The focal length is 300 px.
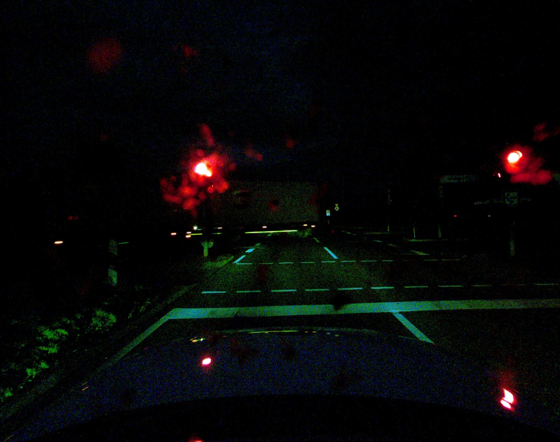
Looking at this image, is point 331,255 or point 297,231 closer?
point 331,255

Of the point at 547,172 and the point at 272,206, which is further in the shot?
the point at 272,206

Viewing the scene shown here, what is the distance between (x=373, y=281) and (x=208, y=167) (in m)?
7.36

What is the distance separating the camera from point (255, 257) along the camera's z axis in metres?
11.3

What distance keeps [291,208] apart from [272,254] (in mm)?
8420

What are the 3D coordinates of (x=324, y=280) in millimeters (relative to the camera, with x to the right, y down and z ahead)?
(1044, 1384, 6993)

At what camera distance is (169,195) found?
1652cm

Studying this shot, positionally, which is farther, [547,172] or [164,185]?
[164,185]

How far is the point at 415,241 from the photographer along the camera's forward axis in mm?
16717

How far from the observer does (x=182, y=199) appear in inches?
675

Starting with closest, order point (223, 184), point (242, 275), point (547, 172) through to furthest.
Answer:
point (242, 275)
point (547, 172)
point (223, 184)

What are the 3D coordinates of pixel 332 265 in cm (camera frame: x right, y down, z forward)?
(161, 135, 915)

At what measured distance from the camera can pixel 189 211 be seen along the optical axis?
17441mm

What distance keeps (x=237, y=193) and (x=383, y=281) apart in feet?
45.0

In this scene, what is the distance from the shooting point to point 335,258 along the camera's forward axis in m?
10.5

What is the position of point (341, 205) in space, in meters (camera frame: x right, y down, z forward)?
(9.46, -2.33, 45.54)

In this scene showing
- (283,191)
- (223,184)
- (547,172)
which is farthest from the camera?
(283,191)

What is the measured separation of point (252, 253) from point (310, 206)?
28.7 feet

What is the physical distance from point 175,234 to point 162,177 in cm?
325

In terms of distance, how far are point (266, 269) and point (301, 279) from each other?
71.0 inches

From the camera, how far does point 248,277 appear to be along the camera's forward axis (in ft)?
24.9

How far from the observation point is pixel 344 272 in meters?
7.88

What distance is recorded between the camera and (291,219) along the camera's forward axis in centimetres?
2022
